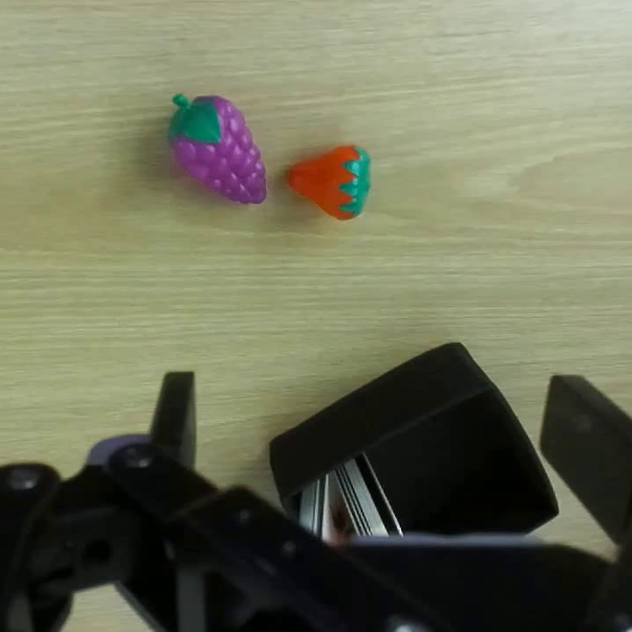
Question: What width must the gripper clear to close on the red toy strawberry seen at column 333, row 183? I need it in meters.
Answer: approx. 0.053 m

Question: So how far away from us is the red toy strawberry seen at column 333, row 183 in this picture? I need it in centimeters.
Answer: approx. 38.6 cm

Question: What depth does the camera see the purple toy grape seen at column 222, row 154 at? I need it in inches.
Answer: approx. 14.5 in

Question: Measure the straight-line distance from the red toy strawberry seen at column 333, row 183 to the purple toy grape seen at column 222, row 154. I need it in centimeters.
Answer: approx. 7.0 cm

